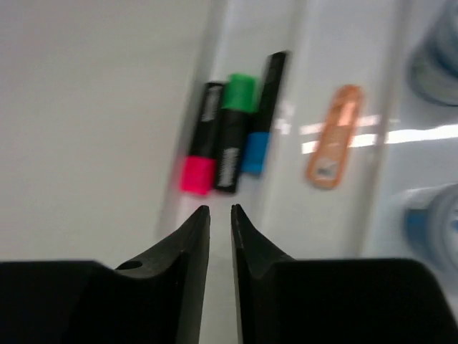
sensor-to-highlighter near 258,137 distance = 0.24 metres
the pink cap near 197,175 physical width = 0.03 metres
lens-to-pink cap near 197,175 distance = 0.25 metres
